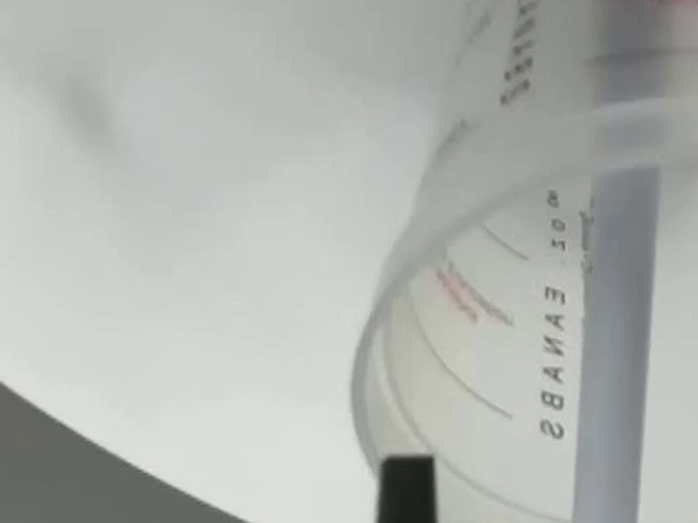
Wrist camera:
Camera-to-pen located at (614, 369) range? (Unit: cm) Reply in plain English.
Answer: I'd say 17.9 cm.
Would you say point (40, 27) or point (34, 288) is farther from the camera? Reply in plain English.
Answer: Point (34, 288), it's more distant.
Depth of point (241, 289) from the viewer? (Unit: cm) Reply in plain English.
Answer: 32.4 cm.
depth check: point (200, 0) vs point (70, 317), which is farther
Reply in plain English.
Answer: Looks like point (70, 317).
What's the camera's distance to point (298, 211)? (Unit: cm) Reply in plain English.
Answer: It's roughly 30.4 cm from the lens.
Need depth of point (115, 198) from the camera. (Unit: cm) Reply in plain English.
Answer: 30.7 cm or so.
